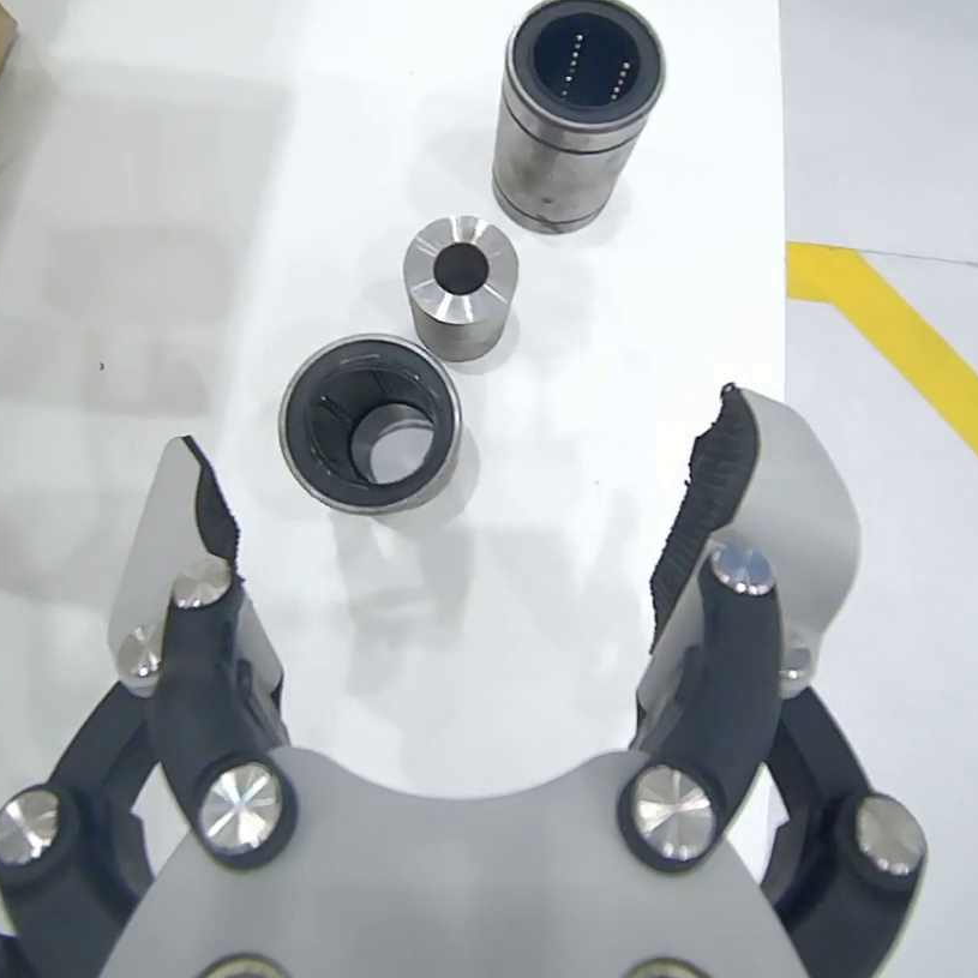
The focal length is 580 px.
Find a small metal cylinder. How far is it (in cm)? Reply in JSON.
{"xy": [585, 59], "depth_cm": 19.8}
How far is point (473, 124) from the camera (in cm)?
24.8
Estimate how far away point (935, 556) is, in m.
0.816
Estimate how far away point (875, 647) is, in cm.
79.0
